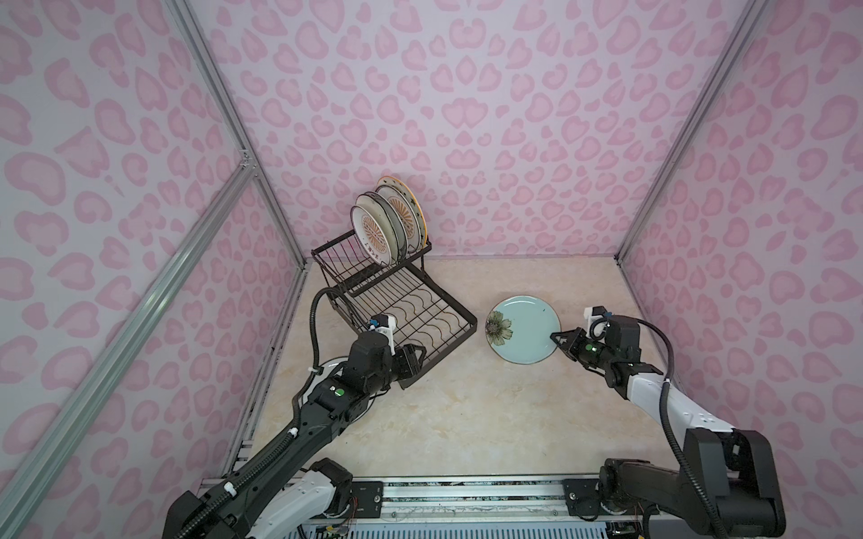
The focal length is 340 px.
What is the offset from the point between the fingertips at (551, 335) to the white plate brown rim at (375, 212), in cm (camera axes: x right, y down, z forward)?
-46.0, -32.1, -1.6
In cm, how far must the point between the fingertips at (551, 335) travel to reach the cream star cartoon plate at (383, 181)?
60.6
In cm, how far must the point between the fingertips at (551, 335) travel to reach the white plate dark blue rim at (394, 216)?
50.8
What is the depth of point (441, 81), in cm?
83.5
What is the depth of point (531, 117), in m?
0.895
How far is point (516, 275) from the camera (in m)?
1.181
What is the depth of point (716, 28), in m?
0.741
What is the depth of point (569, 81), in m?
0.831
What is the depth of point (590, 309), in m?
0.838
